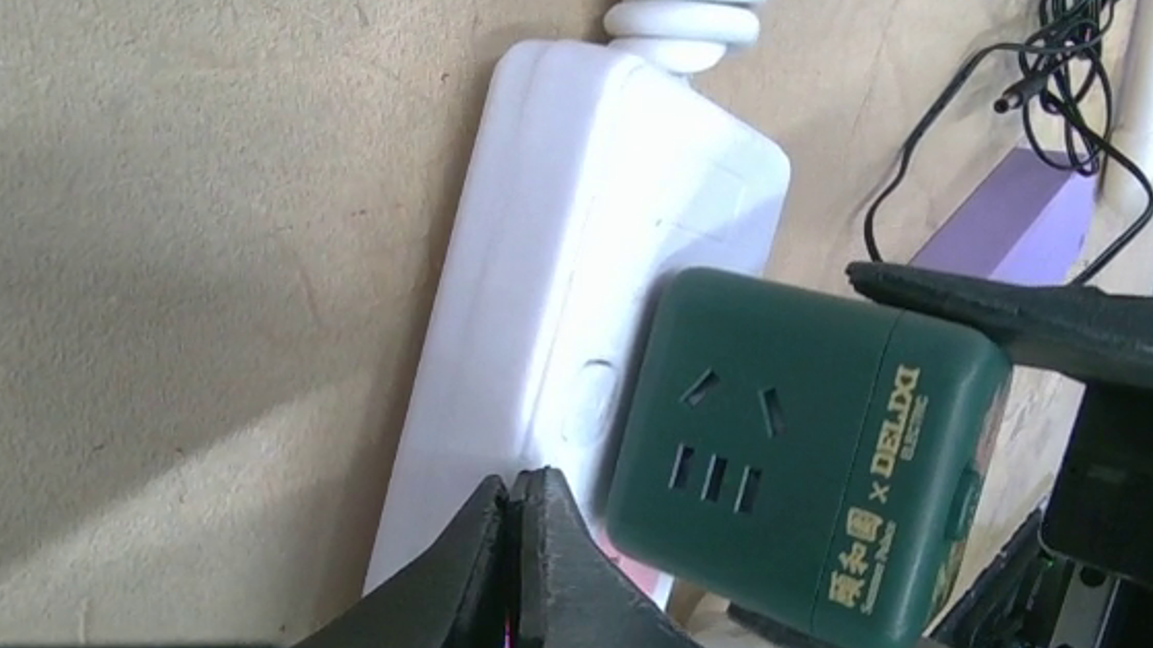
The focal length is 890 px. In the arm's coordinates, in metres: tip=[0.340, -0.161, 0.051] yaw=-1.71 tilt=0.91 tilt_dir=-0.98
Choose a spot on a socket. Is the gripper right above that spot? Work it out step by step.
Socket: pixel (572, 248)
Where the gripper would land: (480, 459)
Error right in the image ~ 0.012 m
Error up in the image ~ 0.037 m
Image right, in the arm's axes = (cos(yaw), sin(yaw)) = (cos(-1.71), sin(-1.71)) = (-0.139, -0.990)
Image up, in the arm's axes = (-sin(yaw), cos(yaw)) = (0.990, -0.139)
Move = error right * image right + error up * image up = 0.012 * (-0.139, -0.990) + 0.037 * (0.990, -0.139) = (0.035, -0.017) m
Goal = tip + move = (0.340, -0.161) + (0.035, -0.017) = (0.375, -0.178) m
Length of the move = sqrt(0.035**2 + (-0.017)**2) = 0.039 m
Lined up (within 0.02 m)? 0.039 >= 0.02, so no
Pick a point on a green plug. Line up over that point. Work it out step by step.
Green plug: pixel (799, 452)
Where the gripper would land: (480, 459)
Error right in the image ~ 0.030 m
Error up in the image ~ 0.006 m
Image right, in the arm's axes = (cos(yaw), sin(yaw)) = (cos(-1.71), sin(-1.71)) = (-0.139, -0.990)
Image up, in the arm's axes = (-sin(yaw), cos(yaw)) = (0.990, -0.139)
Move = error right * image right + error up * image up = 0.030 * (-0.139, -0.990) + 0.006 * (0.990, -0.139) = (0.002, -0.031) m
Goal = tip + move = (0.340, -0.161) + (0.002, -0.031) = (0.342, -0.192) m
Length of the move = sqrt(0.002**2 + (-0.031)**2) = 0.031 m
Lined up to begin with (within 0.02 m)? 0.031 >= 0.02, so no
